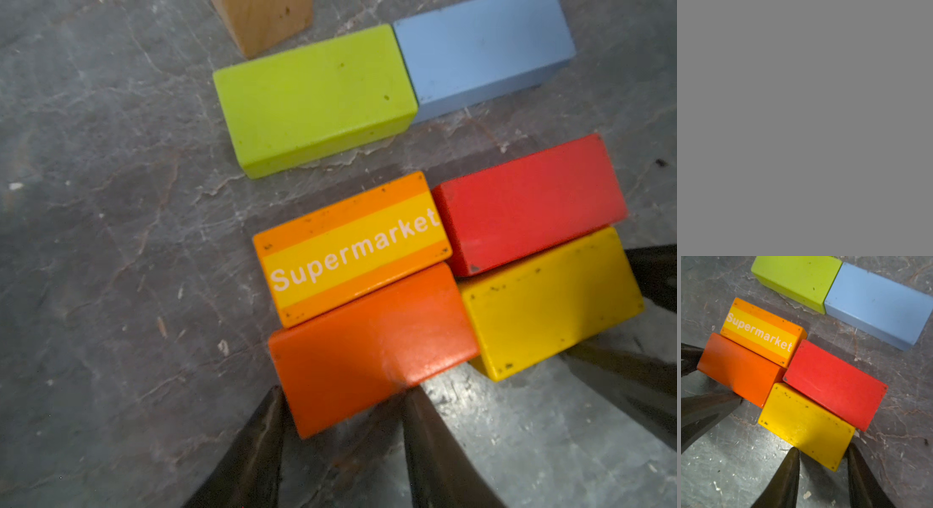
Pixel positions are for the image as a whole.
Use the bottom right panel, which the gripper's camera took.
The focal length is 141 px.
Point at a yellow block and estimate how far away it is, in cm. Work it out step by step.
Location: (805, 426)
Endpoints: (766, 400), (845, 450)
Size in the image = √((845 − 766)² + (450 − 400)²) = 93 px
Real size ≈ 5.9 cm
Distance from the camera = focal length × real size ÷ size in the image = 141 × 5.9 ÷ 93 = 8.9 cm
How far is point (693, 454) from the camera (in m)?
0.12
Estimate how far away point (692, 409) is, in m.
0.08
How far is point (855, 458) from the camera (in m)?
0.08
